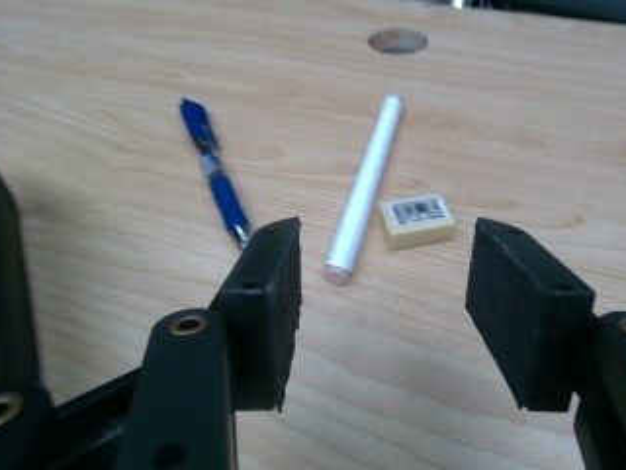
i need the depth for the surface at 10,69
Approximately 14.1 inches
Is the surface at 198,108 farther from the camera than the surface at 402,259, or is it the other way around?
The surface at 198,108
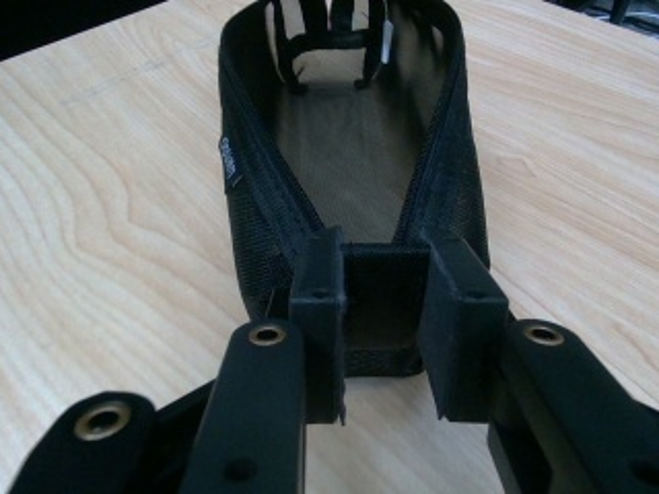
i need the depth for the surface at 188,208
Approximately 8.6 inches
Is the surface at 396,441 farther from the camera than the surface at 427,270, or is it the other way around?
The surface at 396,441
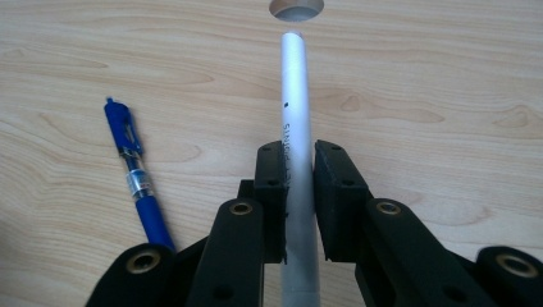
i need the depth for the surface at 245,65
Approximately 8.6 inches
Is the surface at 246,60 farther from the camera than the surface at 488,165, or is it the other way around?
The surface at 246,60
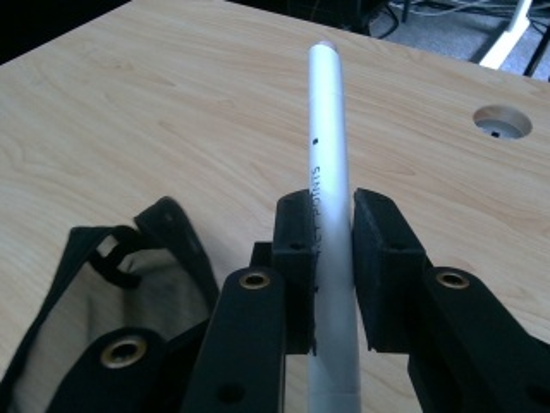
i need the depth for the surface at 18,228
Approximately 12.1 inches
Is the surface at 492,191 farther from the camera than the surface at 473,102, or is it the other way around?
The surface at 473,102
